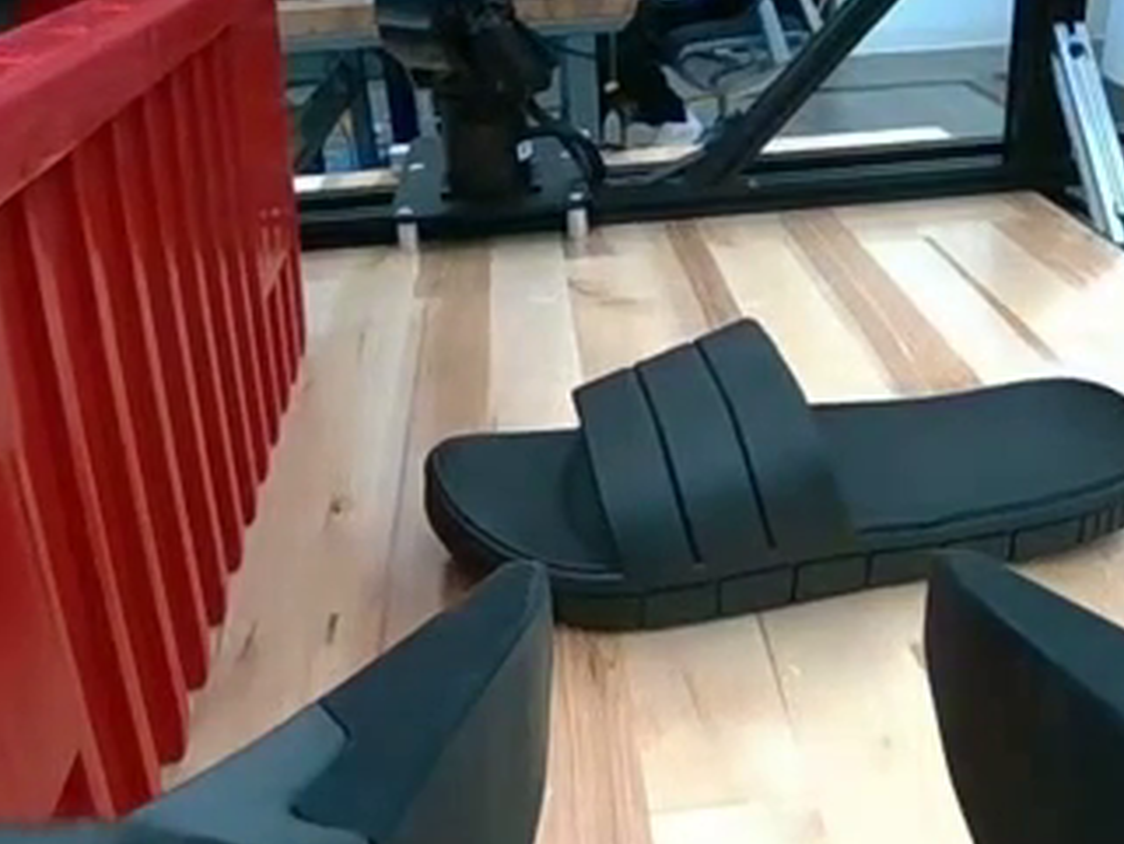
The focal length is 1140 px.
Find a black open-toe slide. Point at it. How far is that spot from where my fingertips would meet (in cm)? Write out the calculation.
Where the fingertips would meet: pixel (752, 612), depth ≈ 11.0 cm
Black open-toe slide: pixel (726, 502), depth ≈ 36.1 cm
Ahead = object depth - fingertip depth = 36.1 - 11.0 = 25.1 cm
Right of the fingertips ≈ 1.5 cm
Down from the fingertips ≈ 0.9 cm
Straight-line distance = √(ahead² + right² + down²) = √(25.1² + 1.5² + 0.9²) = 25.2 cm
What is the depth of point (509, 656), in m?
0.083
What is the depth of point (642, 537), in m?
0.358
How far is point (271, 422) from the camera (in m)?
0.472
